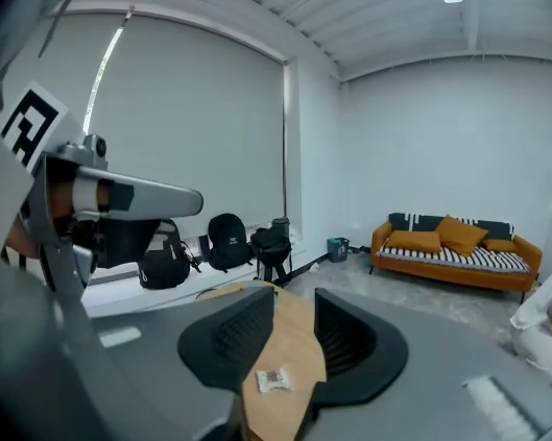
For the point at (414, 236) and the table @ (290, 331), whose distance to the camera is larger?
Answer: point at (414, 236)
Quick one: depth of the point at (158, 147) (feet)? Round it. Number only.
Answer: 3
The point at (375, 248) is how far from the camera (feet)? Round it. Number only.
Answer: 5
